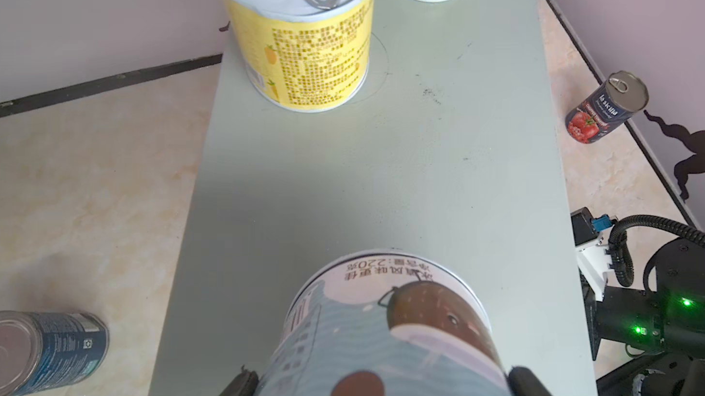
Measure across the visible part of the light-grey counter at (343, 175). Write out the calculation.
Real span: about 21.0 cm
Edge pixels: (197, 174), (565, 178)
Apparent span = sqrt((565 - 197)^2 + (178 - 174)^2) = 368 px
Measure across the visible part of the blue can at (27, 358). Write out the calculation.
Real span: about 8.6 cm
Edge pixels: (16, 311), (36, 392)
Apparent span = sqrt((36 - 16)^2 + (392 - 311)^2) = 83 px
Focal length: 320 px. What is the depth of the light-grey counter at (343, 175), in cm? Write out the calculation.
Distance = focal length * real span / apparent span = 320 * 21.0 / 368 = 18.3 cm
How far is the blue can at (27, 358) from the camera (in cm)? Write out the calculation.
Distance = focal length * real span / apparent span = 320 * 8.6 / 83 = 33.2 cm
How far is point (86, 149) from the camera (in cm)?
52.5
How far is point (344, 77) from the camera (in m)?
0.175
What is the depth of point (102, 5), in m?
0.488
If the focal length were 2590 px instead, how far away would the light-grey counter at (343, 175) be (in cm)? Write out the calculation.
Distance = focal length * real span / apparent span = 2590 * 21.0 / 368 = 147.8 cm
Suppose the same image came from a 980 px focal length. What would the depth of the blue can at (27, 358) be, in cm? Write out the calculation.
Distance = focal length * real span / apparent span = 980 * 8.6 / 83 = 101.5 cm
